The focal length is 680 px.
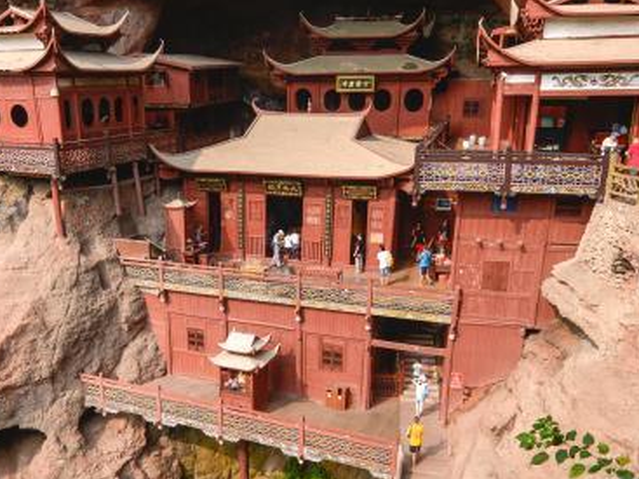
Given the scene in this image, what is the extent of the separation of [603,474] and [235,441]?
11.3 m

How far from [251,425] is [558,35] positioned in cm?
1436

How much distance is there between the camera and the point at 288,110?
29.2 m

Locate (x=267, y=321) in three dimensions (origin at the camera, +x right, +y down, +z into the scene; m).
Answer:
(-1.72, 2.61, 20.78)

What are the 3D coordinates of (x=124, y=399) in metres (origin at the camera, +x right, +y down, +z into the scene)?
(-6.03, 4.95, 19.72)

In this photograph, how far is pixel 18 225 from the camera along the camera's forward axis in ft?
69.2

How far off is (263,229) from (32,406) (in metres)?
9.60

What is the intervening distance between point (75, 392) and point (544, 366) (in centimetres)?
1350

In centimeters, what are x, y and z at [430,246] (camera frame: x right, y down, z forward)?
(357, 35, 2348)

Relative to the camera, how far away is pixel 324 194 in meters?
22.5

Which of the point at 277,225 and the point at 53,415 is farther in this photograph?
the point at 277,225

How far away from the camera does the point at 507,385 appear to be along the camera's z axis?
18.5m

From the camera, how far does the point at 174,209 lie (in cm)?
2308

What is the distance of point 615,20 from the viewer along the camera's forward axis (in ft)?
68.6

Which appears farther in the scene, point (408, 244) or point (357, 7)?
point (357, 7)

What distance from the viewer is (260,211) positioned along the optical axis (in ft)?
76.5

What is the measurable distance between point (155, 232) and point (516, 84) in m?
12.5

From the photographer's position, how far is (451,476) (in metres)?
17.3

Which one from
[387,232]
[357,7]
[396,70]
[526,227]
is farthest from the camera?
[357,7]

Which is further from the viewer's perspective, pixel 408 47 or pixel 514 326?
pixel 408 47

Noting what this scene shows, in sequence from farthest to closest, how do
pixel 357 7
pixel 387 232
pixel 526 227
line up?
1. pixel 357 7
2. pixel 387 232
3. pixel 526 227

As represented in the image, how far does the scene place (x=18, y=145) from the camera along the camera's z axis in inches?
801

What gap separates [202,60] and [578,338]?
65.9 ft
